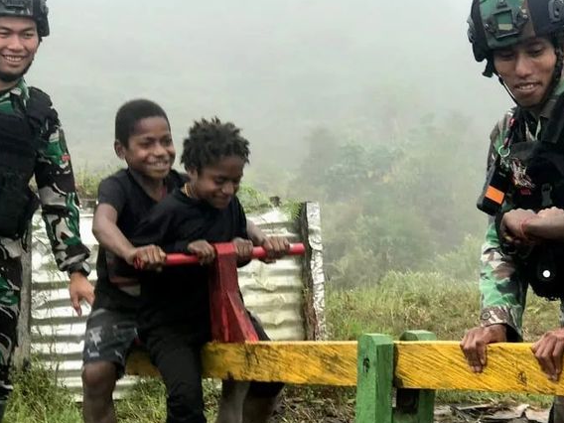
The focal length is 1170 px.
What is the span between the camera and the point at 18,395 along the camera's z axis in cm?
790

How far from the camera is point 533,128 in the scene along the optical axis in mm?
3803

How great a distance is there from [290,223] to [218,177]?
4.47 m

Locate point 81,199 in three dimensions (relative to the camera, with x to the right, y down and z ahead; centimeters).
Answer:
(-147, -9, 878)

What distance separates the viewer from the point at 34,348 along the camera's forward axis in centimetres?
820

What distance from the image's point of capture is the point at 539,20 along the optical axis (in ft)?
11.8

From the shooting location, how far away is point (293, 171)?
33.2 meters

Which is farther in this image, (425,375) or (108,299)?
(108,299)

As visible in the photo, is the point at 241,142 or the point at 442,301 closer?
the point at 241,142

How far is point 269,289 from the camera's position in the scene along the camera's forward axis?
9.07m

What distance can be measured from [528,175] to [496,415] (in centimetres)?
466

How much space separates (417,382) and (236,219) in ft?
5.09

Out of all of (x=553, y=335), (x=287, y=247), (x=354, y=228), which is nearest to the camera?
(x=553, y=335)

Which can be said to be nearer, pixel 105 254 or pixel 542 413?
pixel 105 254

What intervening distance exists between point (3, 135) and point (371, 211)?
20.5 m

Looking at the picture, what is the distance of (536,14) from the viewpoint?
3.61m

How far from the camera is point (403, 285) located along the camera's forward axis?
1166cm

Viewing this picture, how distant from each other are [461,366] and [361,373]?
384mm

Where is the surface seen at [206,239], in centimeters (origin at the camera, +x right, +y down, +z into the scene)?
(-31, 11, 479)

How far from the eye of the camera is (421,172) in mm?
28225

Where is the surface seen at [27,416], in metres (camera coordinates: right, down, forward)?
(-1.64, 1.32, 7.70)

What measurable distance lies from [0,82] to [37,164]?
432 millimetres

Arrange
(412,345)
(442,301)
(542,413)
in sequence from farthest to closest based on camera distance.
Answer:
(442,301) → (542,413) → (412,345)
